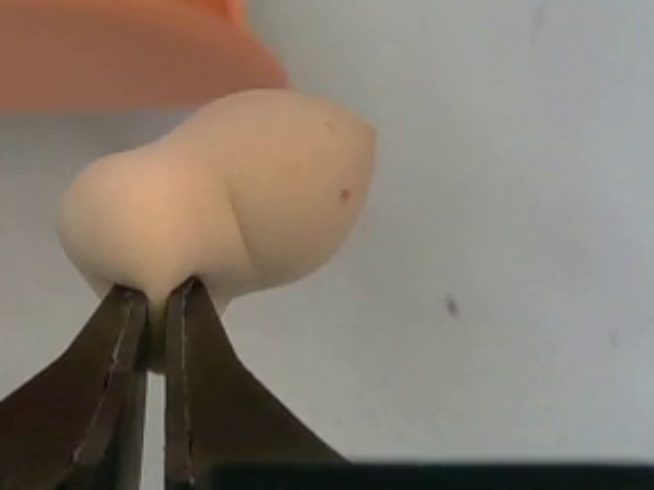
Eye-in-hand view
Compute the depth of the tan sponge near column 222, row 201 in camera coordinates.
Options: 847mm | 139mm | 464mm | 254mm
139mm
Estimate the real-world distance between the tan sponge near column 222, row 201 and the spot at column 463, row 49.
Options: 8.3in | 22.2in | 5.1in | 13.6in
13.6in
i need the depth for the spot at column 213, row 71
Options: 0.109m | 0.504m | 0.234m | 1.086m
0.234m
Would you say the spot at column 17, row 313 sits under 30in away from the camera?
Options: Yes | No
Yes
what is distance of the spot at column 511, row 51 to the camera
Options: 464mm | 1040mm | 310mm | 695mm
464mm
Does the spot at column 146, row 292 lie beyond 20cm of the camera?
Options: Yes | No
No
